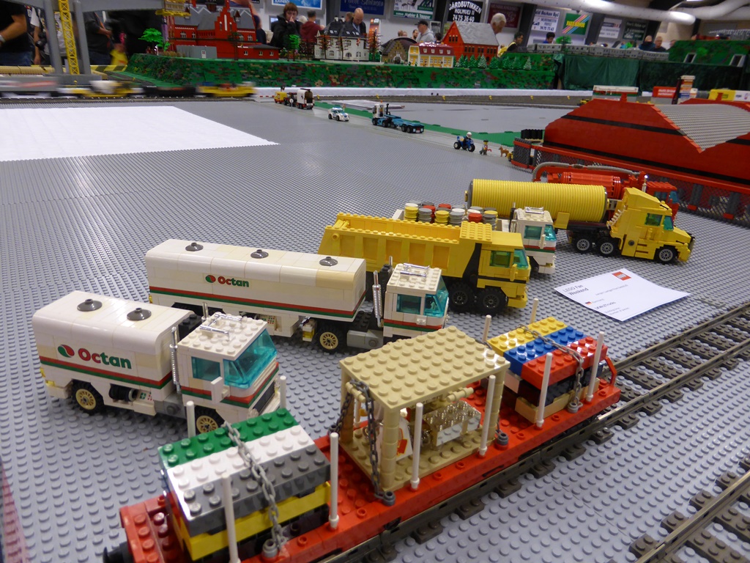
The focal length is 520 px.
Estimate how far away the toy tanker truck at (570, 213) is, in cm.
72.8
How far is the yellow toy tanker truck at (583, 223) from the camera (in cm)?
72.8
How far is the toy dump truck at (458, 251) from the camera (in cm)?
56.4
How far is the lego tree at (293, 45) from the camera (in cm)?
365.7
